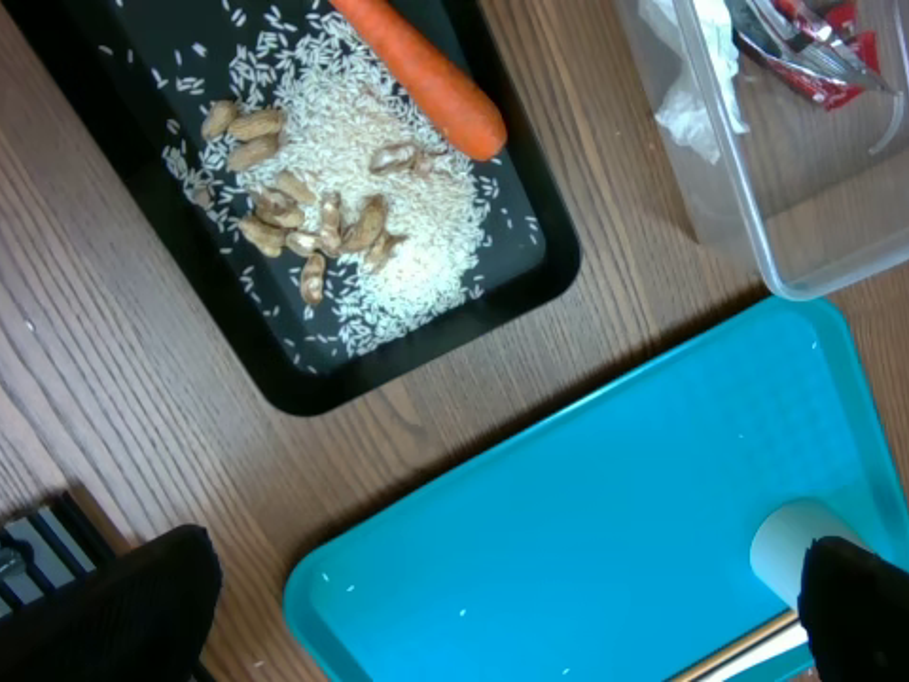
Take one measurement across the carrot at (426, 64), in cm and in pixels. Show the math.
Physical size ≈ 2.5 cm
Edge pixels: (405, 86), (440, 51)
Apparent size = √((440 - 405)² + (86 - 51)²) = 49 px
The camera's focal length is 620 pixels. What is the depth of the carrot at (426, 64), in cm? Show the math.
Depth = focal length × physical size / apparent size = 620 × 2.5 / 49 = 31.6 cm
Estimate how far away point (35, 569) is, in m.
0.35
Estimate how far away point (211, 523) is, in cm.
37.9
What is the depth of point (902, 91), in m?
0.38
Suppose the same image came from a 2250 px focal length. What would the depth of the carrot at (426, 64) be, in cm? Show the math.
Depth = focal length × physical size / apparent size = 2250 × 2.5 / 49 = 114.8 cm
